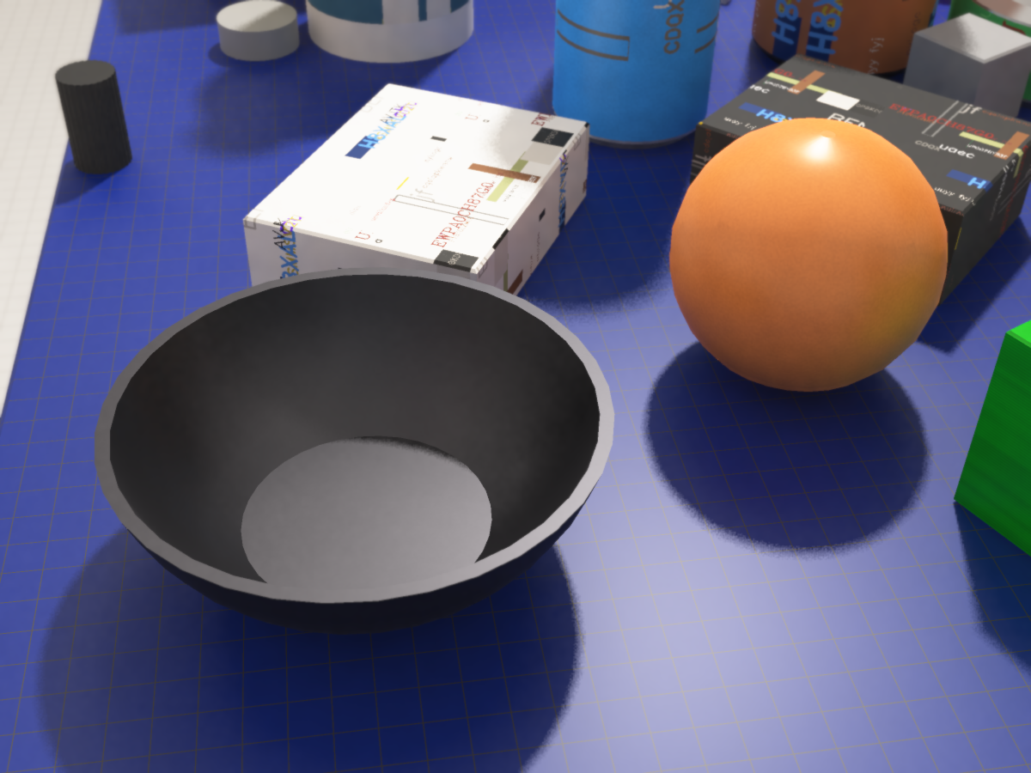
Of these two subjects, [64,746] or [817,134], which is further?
[817,134]

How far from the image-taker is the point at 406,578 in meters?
0.271

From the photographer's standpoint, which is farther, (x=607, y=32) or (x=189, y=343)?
(x=607, y=32)

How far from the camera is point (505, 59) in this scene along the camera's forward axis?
481 mm

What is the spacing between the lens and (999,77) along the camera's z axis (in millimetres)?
429

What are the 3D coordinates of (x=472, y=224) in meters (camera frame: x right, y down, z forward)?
(-0.011, -0.043, 0.340)

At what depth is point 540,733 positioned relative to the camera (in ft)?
0.808

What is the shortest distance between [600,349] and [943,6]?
0.923 feet

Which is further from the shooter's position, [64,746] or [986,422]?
[986,422]

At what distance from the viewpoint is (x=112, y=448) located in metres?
0.257

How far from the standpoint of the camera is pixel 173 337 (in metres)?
0.285

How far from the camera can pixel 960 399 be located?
32.7 centimetres

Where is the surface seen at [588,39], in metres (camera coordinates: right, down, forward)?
(0.023, -0.110, 0.406)

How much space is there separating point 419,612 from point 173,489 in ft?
0.233

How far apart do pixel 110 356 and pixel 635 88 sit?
0.184m

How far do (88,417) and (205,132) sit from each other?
0.489 ft

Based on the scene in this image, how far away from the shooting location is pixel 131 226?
1.268 ft
